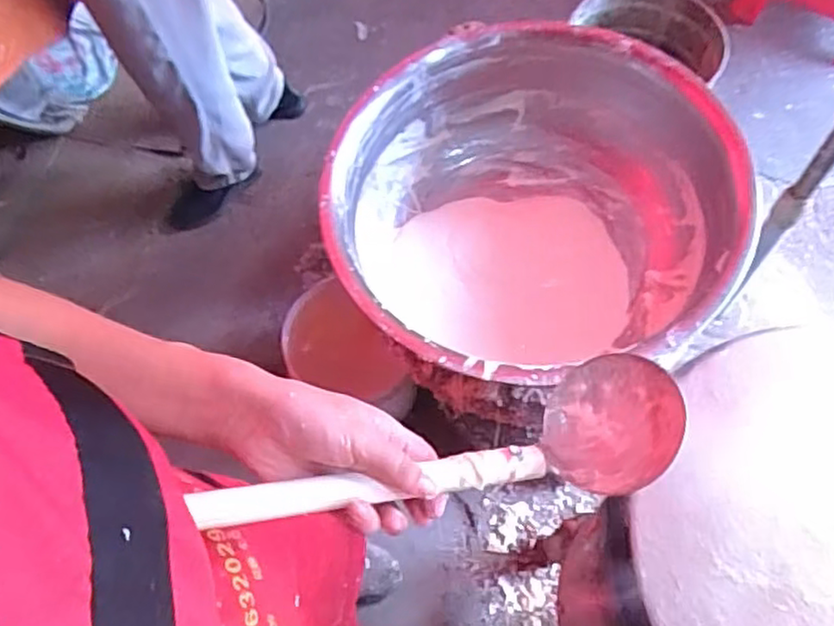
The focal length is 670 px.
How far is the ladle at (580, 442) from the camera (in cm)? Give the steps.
Opposite edges: (196, 528), (666, 370)
True size ~ 30.6 cm
Size in pixels = sqrt((666 - 196)**2 + (528 - 370)**2) = 496 px
Distance = focal length * true size / size in pixels = 670 * 30.6 / 496 = 41.3 cm
